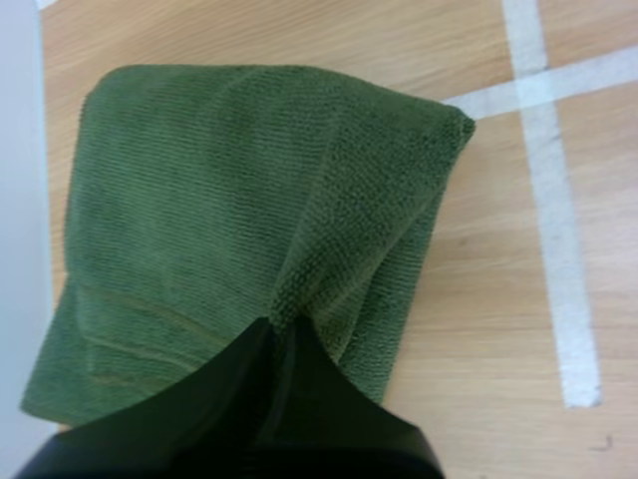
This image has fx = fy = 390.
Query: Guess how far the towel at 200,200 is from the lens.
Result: The towel at 200,200 sits about 16.9cm away.
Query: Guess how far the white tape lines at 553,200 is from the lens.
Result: The white tape lines at 553,200 sits about 14.4cm away.
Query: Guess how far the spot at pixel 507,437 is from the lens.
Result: The spot at pixel 507,437 sits about 14.6cm away.
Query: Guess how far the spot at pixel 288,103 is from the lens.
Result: The spot at pixel 288,103 sits about 15.5cm away.
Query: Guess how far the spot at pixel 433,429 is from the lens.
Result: The spot at pixel 433,429 sits about 15.7cm away.
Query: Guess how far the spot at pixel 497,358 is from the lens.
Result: The spot at pixel 497,358 sits about 14.9cm away.
